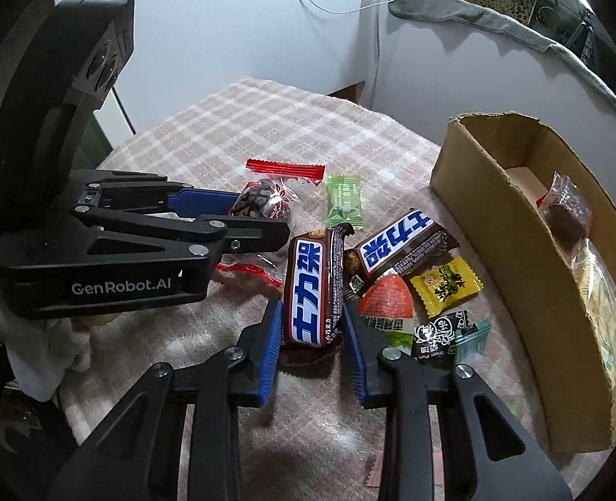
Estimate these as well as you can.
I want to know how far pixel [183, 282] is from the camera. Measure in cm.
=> 7.1 cm or so.
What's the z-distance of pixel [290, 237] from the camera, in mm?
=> 159 mm or so.
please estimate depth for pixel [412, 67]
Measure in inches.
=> About 18.2 in from the camera.
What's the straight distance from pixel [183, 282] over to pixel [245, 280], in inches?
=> roughly 2.9 in
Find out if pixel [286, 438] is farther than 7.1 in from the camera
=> Nope
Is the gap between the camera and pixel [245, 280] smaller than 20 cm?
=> Yep
